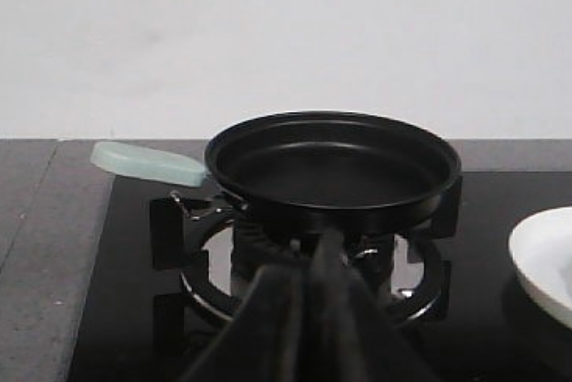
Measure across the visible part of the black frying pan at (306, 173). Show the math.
Real span ≈ 20.6 cm
Edge pixels: (119, 173), (459, 173)
Span in pixels = 459 − 119 = 340 px
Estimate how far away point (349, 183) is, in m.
0.529
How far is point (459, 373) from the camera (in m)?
0.428
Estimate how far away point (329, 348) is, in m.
0.098
